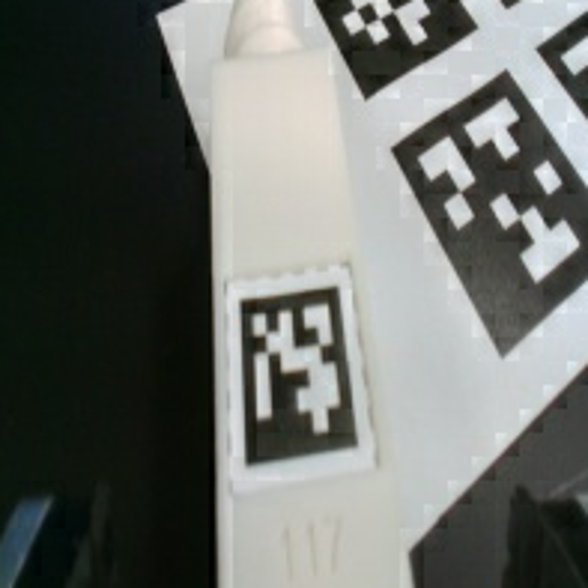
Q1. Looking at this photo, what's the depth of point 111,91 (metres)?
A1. 0.154 m

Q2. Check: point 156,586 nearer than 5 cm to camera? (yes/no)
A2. No

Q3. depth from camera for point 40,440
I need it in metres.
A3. 0.113 m

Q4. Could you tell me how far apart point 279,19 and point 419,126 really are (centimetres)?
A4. 5.0 cm

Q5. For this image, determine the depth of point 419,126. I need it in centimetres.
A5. 14.9 cm

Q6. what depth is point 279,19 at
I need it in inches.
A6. 5.0 in

